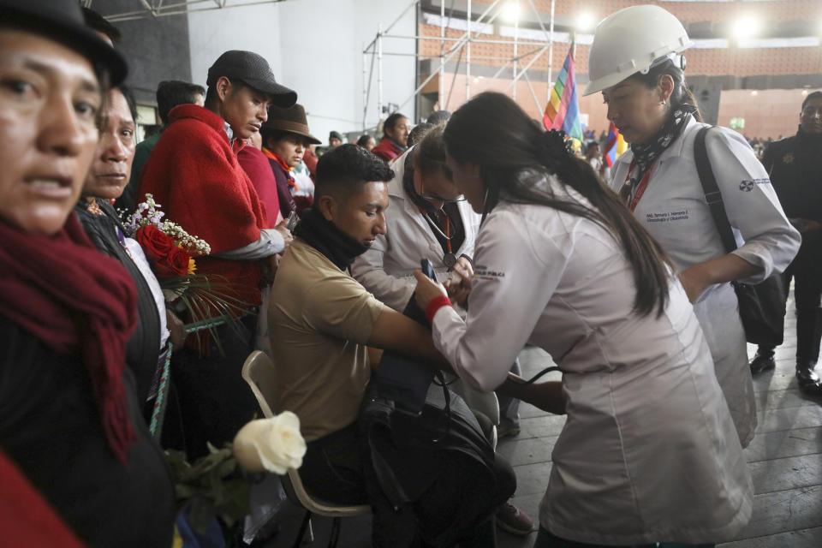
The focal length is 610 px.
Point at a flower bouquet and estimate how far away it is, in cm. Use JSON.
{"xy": [182, 270], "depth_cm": 143.4}
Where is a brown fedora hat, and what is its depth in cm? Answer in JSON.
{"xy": [289, 122], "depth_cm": 266.4}
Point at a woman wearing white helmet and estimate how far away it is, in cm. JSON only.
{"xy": [680, 191], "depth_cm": 162.6}
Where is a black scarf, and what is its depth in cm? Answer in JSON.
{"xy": [657, 145], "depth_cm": 167.9}
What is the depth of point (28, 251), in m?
0.744
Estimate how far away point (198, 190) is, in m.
1.707
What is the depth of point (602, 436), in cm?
121.4
